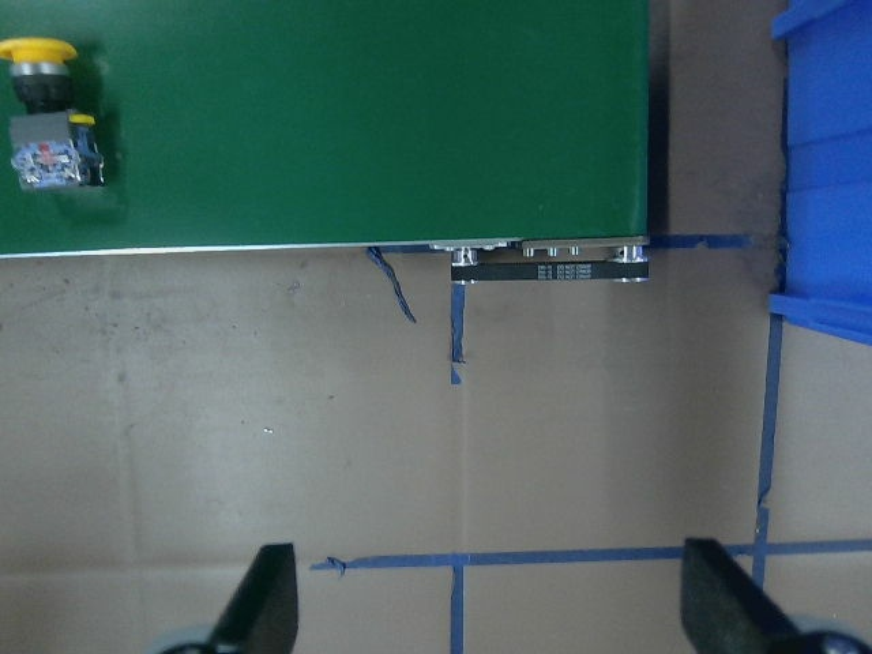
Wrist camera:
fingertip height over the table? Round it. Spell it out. Thirty-one centimetres.
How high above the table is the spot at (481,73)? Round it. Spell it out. Seven centimetres.
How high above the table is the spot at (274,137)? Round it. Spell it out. Seven centimetres.
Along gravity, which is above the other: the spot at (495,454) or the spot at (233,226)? The spot at (233,226).
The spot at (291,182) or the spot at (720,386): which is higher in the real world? The spot at (291,182).
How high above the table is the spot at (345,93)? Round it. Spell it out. Seven centimetres.
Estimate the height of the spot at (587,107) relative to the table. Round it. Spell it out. Seven centimetres.
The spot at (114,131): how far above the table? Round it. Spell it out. Seven centimetres.
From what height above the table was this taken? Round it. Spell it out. Forty-six centimetres.
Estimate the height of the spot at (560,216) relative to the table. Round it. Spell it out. Seven centimetres.
